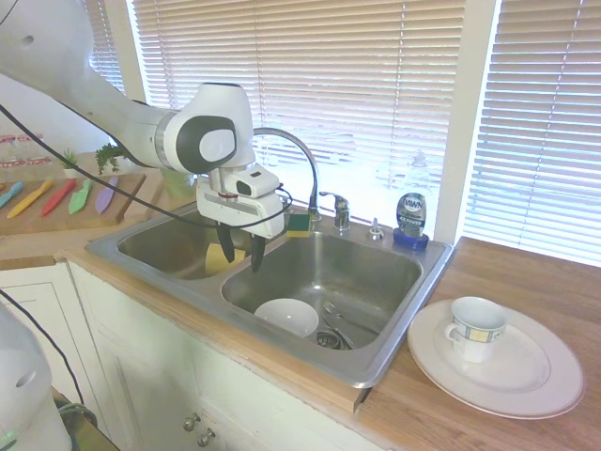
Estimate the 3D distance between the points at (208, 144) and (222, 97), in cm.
8.6
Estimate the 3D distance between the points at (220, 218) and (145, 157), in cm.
19.1
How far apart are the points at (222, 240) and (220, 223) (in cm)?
3.9
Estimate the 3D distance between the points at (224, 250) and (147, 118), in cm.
30.2
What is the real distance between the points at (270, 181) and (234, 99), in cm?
14.4
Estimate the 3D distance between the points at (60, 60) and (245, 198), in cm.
32.6
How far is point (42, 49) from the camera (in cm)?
33.9
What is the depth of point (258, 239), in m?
0.675
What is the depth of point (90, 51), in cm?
37.9
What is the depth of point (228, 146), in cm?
56.1
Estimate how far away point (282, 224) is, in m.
0.655
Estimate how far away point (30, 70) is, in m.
0.351
